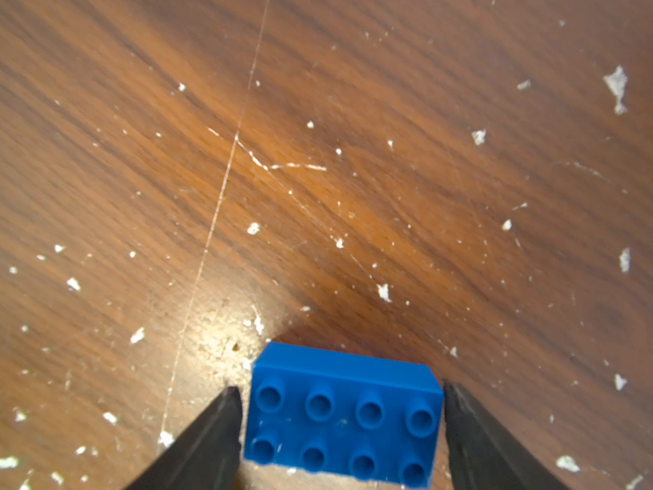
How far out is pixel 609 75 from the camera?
10.0cm

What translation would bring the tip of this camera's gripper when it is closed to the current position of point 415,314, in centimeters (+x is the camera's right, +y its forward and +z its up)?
(3.1, 1.1, 2.6)

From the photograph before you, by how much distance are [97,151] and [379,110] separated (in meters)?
0.111

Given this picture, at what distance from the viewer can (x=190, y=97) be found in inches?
4.25

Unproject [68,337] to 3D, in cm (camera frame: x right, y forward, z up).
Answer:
(-10.4, 11.3, -3.5)

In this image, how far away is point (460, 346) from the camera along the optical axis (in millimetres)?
105

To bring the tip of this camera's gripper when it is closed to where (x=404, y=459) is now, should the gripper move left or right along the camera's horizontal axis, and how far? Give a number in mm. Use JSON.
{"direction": "right", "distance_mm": 21}

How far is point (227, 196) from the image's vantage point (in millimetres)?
108

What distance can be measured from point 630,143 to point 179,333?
0.186 meters

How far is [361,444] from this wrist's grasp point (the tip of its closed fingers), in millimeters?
14

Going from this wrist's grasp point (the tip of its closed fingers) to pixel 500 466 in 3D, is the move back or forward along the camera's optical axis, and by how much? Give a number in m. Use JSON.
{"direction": "back", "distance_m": 0.034}

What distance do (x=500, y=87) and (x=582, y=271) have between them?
0.073 meters

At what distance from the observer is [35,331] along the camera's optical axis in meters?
0.114

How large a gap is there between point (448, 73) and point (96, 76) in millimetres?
135

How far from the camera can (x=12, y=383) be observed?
115 mm

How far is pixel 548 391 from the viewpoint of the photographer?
104mm

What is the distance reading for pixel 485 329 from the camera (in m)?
0.105

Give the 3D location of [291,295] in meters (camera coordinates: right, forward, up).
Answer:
(-0.013, 0.108, -0.019)

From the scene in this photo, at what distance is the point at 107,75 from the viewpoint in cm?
10.9

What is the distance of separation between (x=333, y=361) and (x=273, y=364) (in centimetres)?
2.1

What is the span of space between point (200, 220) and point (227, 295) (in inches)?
1.16

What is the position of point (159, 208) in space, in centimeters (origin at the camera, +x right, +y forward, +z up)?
(-6.5, 11.0, 1.3)
